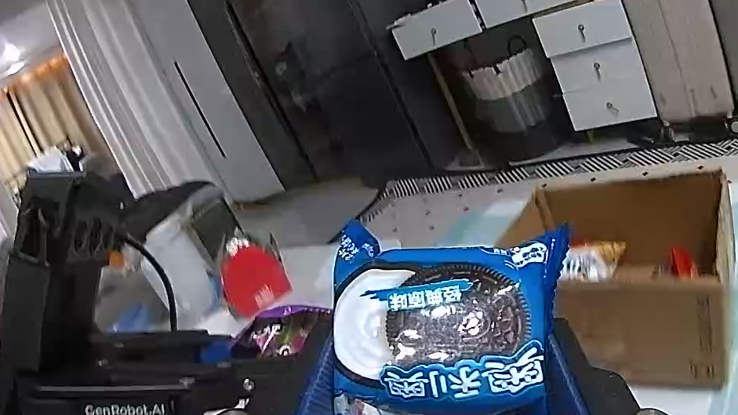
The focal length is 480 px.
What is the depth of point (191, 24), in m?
2.925
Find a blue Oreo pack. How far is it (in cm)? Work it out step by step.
Pixel: (441, 336)
Opposite edges: (333, 332), (548, 341)
Size in the image = √((548 - 333)² + (341 - 332)²) = 215 px
Actual size ≈ 5.3 cm
Depth = focal length · actual size / size in the image = 480 · 5.3 / 215 = 11.8 cm
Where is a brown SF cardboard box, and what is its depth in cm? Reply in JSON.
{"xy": [659, 329], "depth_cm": 33.9}
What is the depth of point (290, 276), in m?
1.160
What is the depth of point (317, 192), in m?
3.218
